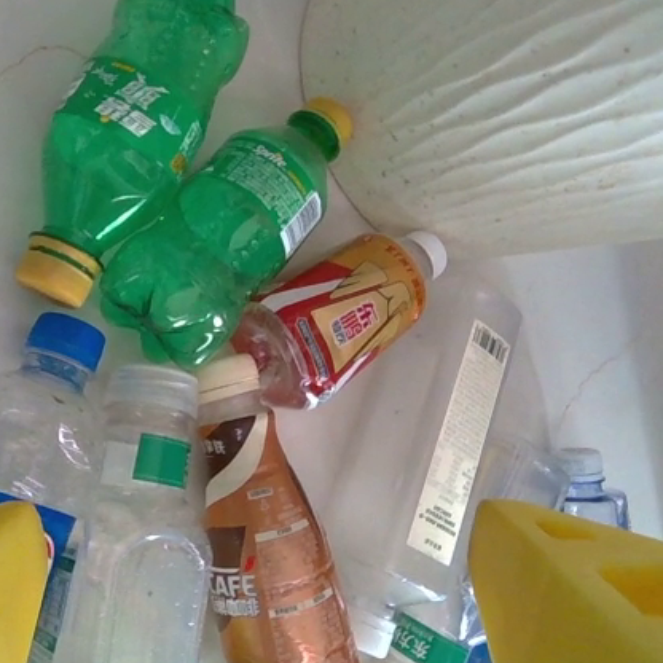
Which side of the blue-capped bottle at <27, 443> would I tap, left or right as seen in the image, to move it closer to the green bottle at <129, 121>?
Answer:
left
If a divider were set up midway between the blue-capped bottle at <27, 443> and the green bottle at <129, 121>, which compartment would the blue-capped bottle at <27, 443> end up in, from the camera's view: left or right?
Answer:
left
